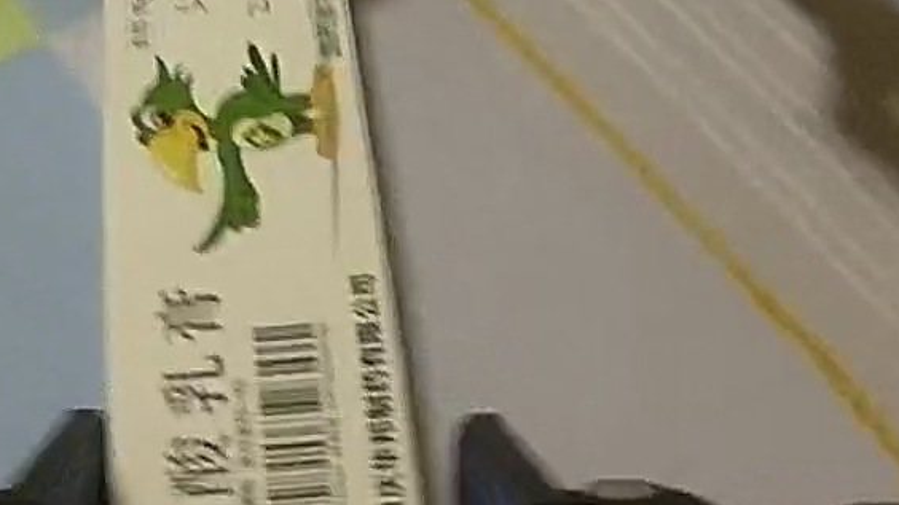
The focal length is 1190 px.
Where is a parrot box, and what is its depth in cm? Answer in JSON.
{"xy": [259, 414], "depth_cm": 14.3}
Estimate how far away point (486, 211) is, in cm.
19.4
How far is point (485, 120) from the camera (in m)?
0.203
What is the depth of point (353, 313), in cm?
15.2
